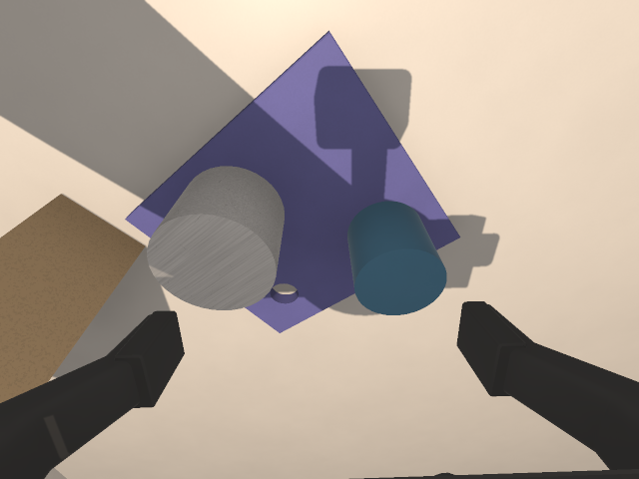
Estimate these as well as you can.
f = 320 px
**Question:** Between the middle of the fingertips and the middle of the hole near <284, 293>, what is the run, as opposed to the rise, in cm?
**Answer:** Approx. 6.8 centimetres.

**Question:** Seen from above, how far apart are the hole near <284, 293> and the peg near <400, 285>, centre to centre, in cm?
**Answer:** Approx. 7.8 centimetres.

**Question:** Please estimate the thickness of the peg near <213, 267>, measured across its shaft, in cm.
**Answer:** Approx. 5.4 centimetres.

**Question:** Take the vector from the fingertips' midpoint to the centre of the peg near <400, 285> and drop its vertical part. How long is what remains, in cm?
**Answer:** Approx. 4.1 centimetres.

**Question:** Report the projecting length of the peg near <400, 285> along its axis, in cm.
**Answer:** Approx. 4.2 centimetres.

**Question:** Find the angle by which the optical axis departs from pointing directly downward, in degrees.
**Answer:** Approx. 36 degrees.

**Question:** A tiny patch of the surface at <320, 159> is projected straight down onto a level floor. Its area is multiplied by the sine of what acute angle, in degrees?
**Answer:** Approx. 90 degrees.

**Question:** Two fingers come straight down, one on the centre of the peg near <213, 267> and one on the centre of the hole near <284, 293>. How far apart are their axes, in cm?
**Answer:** Approx. 6.7 centimetres.

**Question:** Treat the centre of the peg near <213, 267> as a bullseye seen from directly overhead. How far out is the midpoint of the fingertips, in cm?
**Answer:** Approx. 4.6 centimetres.

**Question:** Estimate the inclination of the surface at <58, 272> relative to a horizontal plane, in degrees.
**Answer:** Approx. 90 degrees.

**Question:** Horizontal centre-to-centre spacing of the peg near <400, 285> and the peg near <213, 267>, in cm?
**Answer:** Approx. 8.5 centimetres.

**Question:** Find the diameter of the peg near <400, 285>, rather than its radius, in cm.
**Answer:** Approx. 4.3 centimetres.

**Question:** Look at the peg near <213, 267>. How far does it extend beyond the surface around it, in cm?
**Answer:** Approx. 4.5 centimetres.

